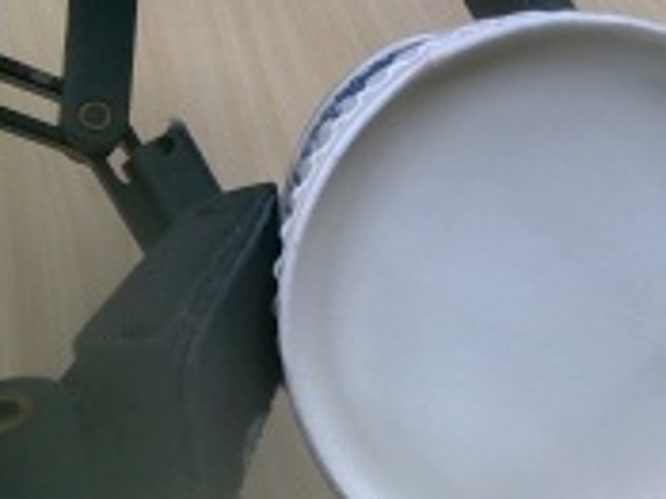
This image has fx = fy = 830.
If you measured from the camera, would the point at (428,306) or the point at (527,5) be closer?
the point at (428,306)
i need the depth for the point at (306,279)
approx. 8.5 cm
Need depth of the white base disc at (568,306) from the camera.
approx. 8.4 cm
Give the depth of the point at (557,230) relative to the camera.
approx. 8.2 cm
